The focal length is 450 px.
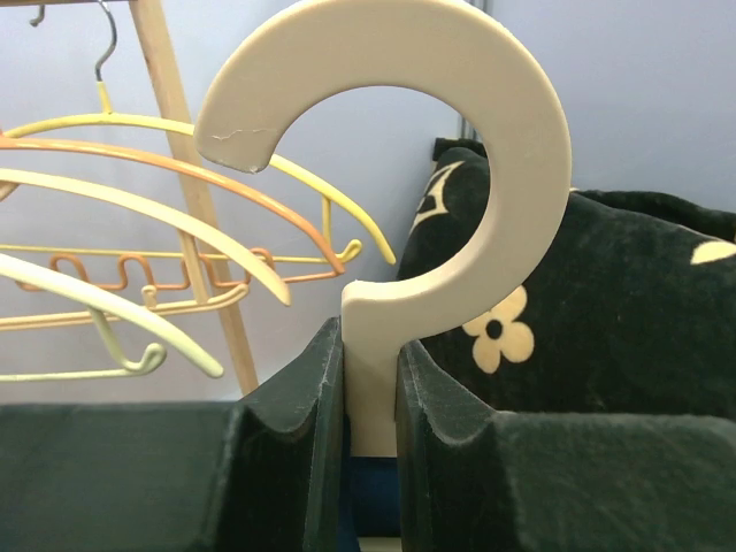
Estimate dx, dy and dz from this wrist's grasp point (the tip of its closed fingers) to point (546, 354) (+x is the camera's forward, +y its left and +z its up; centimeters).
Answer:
(35.9, -19.6, -6.6)

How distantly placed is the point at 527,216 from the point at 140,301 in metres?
0.595

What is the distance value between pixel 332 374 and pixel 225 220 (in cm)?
55.5

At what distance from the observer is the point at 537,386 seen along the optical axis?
522mm

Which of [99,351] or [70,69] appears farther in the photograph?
[99,351]

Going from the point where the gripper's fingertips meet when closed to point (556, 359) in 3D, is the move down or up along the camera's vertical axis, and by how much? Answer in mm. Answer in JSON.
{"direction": "down", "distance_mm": 70}

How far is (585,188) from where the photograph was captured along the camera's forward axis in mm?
682

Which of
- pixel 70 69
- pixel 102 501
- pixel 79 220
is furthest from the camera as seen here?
pixel 79 220

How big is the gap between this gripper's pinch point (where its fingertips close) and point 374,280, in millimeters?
685

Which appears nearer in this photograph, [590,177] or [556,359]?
[556,359]

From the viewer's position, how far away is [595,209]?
1.805 feet

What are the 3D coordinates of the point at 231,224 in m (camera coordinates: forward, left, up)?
(0.618, 0.197, 0.076)

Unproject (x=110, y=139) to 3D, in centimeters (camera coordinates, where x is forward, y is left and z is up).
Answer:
(48.8, 29.0, 15.4)

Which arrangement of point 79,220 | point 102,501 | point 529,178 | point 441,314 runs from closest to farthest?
1. point 102,501
2. point 529,178
3. point 441,314
4. point 79,220

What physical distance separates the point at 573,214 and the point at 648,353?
19.1 cm

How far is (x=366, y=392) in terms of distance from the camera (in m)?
0.128

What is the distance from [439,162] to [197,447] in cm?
75.8

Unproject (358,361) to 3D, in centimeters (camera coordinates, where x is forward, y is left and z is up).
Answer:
(12.3, 0.5, -2.2)

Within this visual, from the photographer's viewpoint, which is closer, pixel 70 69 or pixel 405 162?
pixel 70 69

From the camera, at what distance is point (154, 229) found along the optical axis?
0.555 metres

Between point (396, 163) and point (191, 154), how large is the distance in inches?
17.19

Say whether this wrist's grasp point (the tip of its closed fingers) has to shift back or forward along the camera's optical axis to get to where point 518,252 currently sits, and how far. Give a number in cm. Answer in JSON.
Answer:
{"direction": "back", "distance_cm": 4.5}

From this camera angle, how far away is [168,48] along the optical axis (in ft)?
1.085

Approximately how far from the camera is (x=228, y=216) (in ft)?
1.999

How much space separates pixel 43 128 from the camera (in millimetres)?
329

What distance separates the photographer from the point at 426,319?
115 mm

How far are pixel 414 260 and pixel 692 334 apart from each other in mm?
362
